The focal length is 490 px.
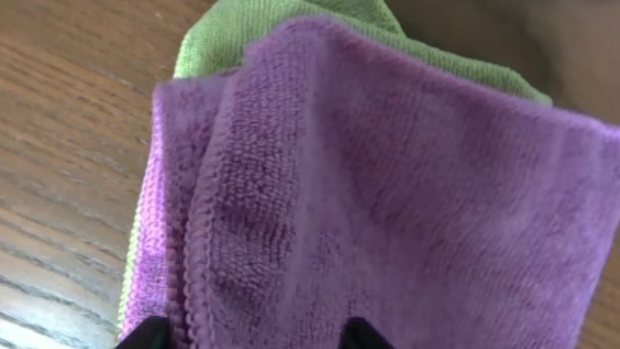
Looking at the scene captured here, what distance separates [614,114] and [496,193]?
4.30 inches

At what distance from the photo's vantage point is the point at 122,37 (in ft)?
0.62

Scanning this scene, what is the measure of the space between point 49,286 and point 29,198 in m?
0.04

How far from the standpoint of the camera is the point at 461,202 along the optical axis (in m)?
0.18

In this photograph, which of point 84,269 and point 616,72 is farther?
point 616,72

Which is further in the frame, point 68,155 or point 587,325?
point 587,325

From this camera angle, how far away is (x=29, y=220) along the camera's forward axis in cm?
18.1

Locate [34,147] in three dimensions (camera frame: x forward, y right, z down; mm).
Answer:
(181, -108, -10)

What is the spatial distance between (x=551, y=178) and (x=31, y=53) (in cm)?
19.8

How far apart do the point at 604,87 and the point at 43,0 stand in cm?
25.1

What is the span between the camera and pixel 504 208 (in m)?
0.18

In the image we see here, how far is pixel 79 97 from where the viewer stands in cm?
18.5

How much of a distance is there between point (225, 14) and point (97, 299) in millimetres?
121

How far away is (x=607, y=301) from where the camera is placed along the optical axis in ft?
0.80

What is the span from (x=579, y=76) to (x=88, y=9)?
8.66 inches

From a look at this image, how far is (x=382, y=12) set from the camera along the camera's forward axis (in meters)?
0.19

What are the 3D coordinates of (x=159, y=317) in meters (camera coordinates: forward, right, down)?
(0.087, -0.027, 0.026)

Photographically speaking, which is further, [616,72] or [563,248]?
[616,72]

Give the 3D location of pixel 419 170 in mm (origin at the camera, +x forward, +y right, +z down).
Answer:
(170, 36, -1)

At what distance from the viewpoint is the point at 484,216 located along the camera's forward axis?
18.0 cm

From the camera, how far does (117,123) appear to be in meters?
0.19
